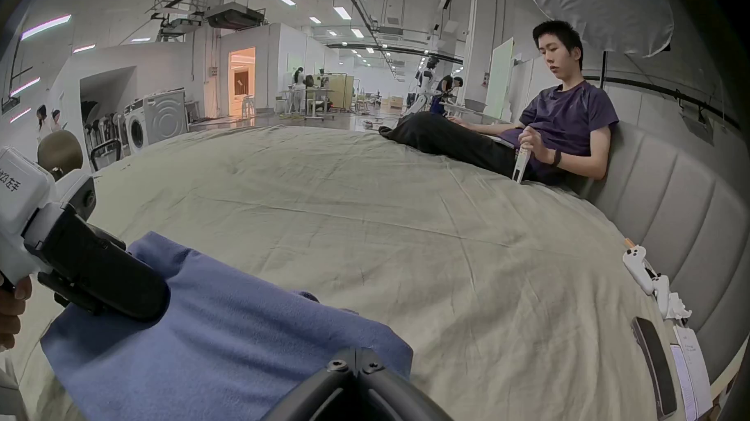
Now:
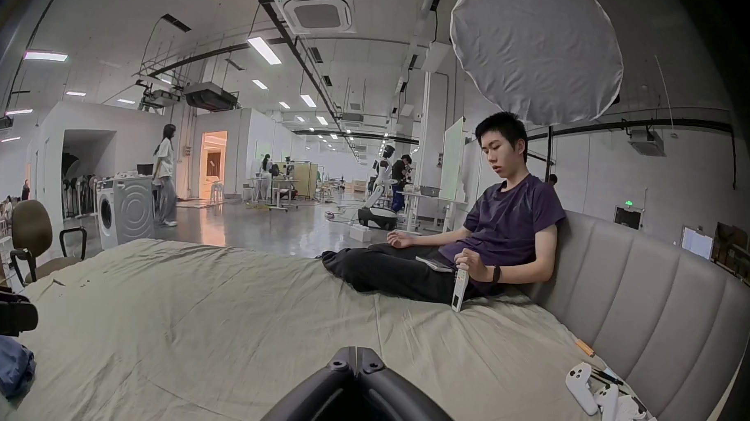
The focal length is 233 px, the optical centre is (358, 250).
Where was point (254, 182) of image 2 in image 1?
[287, 94]
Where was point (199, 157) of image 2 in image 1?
[227, 76]
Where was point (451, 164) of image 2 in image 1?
[497, 84]
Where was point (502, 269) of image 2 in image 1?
[562, 154]
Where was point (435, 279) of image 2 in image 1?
[498, 151]
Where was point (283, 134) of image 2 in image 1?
[316, 48]
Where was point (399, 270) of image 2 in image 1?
[465, 136]
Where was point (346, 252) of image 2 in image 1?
[411, 115]
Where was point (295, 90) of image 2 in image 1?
[327, 4]
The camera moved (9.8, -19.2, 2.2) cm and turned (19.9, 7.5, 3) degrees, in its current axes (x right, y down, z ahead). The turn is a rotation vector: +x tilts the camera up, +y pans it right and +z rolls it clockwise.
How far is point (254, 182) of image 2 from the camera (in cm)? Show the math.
Same point in image 1: (287, 94)
Lens distortion: too large to triangulate
Depth ~ 625.9 cm
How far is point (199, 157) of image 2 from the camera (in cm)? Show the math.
Same point in image 1: (227, 76)
Lens distortion: too large to triangulate
Depth ~ 596.7 cm
